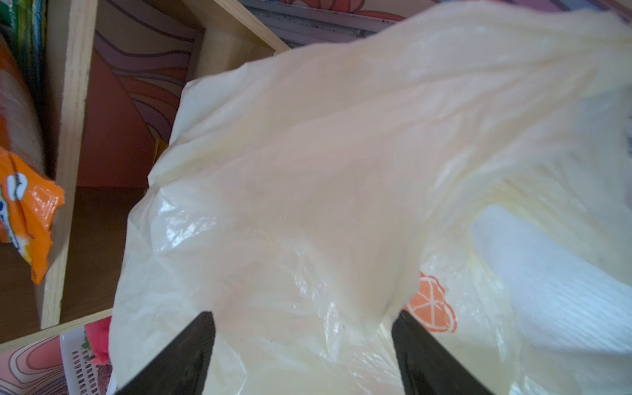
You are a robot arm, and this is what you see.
Q: Camera-to-spot at pixel (408, 346) range?
A: 0.08 m.
Q: Let me know the depth of the spot at pixel (119, 95).
A: 0.37 m.
Q: Which is farther away in this picture, the spot at pixel (72, 356) or the spot at pixel (41, 37)?
A: The spot at pixel (72, 356).
Q: How far is the spot at pixel (74, 68) from where the picture was taken?
A: 0.14 m.
Q: So which is further, the spot at pixel (235, 38) or the spot at pixel (42, 83)?
A: The spot at pixel (235, 38).
